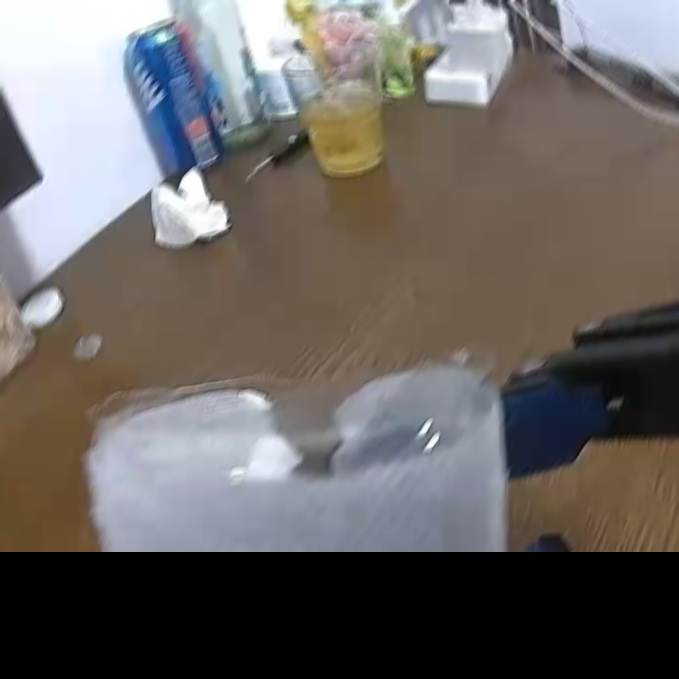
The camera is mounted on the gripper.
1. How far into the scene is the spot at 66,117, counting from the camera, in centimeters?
From the lens, the spot at 66,117 is about 50 cm away.
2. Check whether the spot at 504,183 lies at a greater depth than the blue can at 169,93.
no
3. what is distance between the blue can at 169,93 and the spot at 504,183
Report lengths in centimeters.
The blue can at 169,93 and the spot at 504,183 are 33 cm apart.
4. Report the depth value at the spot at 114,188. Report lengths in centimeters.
From where the picture was taken, the spot at 114,188 is about 56 cm away.
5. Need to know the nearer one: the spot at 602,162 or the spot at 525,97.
Of the spot at 602,162 and the spot at 525,97, nearest the camera position is the spot at 602,162.
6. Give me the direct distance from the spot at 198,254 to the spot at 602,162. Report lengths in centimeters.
The 3D distance between the spot at 198,254 and the spot at 602,162 comes to 36 cm.
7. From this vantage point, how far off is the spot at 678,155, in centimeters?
The spot at 678,155 has a depth from the camera of 47 cm.
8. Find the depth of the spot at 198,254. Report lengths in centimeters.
Seen from the camera, the spot at 198,254 lies at a depth of 47 cm.
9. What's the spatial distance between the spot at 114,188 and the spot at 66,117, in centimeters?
The vector from the spot at 114,188 to the spot at 66,117 has a length of 10 cm.
